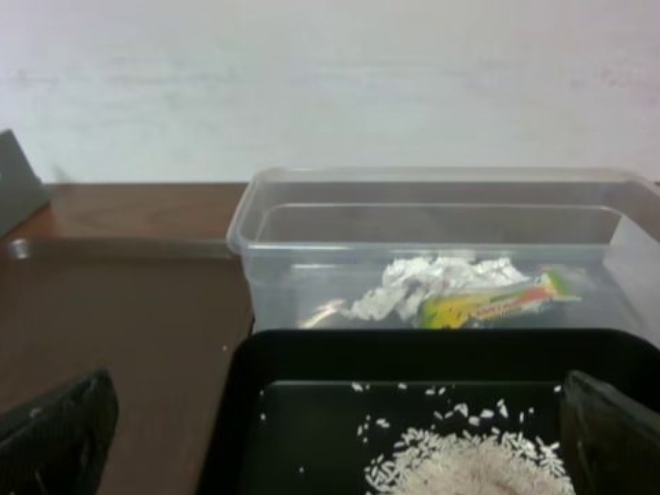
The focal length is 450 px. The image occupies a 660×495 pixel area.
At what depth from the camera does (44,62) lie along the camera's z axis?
21.64 inches

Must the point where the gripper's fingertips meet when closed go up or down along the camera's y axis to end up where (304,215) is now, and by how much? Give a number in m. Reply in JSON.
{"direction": "up", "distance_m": 0.063}

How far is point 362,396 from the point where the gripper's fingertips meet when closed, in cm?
21.6

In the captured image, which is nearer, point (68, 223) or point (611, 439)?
point (611, 439)

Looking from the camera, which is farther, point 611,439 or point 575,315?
point 575,315

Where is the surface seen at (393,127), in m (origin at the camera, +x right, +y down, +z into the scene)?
(0.083, -0.155, 0.574)

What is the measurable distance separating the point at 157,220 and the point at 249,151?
154mm

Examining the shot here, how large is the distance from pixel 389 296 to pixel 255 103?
0.37 m

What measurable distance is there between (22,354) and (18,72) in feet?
1.33

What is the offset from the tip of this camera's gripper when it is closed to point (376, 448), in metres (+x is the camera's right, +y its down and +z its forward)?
(0.028, 0.086, 0.171)

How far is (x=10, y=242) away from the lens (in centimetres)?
46.1

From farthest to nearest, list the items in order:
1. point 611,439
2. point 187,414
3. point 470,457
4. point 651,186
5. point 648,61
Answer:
point 648,61, point 651,186, point 187,414, point 470,457, point 611,439

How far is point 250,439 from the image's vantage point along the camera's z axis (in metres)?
0.27

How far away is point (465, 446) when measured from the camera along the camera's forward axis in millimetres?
264

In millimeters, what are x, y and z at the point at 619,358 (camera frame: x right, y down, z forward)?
(193, 74, 295)

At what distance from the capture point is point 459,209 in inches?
15.37

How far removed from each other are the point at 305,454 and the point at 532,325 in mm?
173

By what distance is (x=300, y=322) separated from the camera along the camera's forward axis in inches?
12.25

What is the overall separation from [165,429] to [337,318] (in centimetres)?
12.9

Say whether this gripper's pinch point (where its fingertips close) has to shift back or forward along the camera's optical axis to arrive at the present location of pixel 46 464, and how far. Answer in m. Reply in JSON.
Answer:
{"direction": "back", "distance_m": 0.020}

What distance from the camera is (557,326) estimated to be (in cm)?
30.2

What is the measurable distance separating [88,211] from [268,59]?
29.2 cm

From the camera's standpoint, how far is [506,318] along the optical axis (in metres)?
0.30

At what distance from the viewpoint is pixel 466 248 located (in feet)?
0.88

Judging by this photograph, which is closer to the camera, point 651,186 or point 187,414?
point 187,414

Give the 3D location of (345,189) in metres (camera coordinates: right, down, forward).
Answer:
(0.014, -0.050, 0.385)

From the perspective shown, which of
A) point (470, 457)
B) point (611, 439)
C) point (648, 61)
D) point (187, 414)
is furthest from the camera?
point (648, 61)
